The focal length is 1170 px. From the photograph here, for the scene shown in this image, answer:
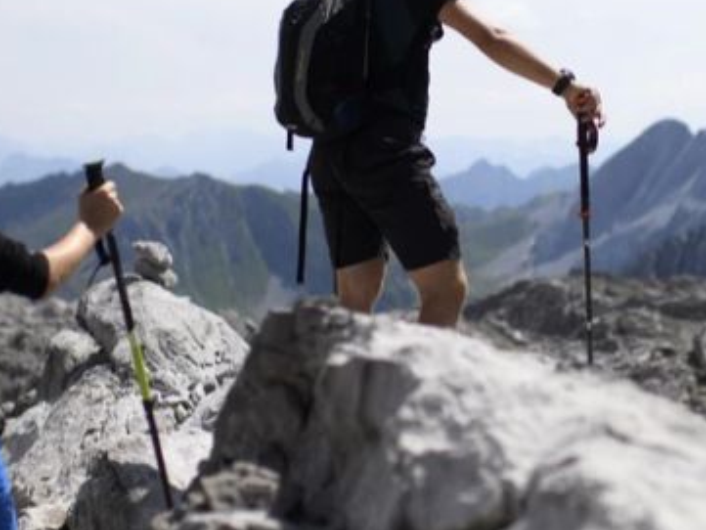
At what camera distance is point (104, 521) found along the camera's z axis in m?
11.5

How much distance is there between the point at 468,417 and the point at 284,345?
166 centimetres

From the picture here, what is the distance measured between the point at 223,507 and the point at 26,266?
5.19ft

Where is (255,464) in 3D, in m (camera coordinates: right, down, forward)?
(-0.49, 1.00, 5.88)

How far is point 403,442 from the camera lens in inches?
186

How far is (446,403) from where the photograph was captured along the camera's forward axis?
4777 millimetres

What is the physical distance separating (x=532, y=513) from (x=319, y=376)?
1766 millimetres

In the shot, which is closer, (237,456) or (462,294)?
(237,456)

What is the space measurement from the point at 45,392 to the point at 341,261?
11.0 metres

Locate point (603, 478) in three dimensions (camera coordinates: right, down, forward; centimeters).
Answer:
(86, 73, 395)

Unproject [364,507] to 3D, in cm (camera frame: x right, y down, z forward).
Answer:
(5, 104, 498)

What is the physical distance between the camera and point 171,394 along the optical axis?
1602 centimetres

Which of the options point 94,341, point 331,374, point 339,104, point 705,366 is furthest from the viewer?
point 705,366

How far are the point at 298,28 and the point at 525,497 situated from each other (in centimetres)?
500

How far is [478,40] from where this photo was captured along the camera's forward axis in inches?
324

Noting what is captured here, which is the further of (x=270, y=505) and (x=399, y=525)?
(x=270, y=505)

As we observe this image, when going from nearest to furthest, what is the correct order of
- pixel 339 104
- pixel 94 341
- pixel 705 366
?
pixel 339 104
pixel 94 341
pixel 705 366

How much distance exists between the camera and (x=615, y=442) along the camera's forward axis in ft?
14.3

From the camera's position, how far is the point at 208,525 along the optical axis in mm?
5174

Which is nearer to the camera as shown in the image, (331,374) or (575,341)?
(331,374)

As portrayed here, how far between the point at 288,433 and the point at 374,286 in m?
3.42

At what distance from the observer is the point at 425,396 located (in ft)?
15.9

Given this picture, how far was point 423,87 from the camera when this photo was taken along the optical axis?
8.75 meters
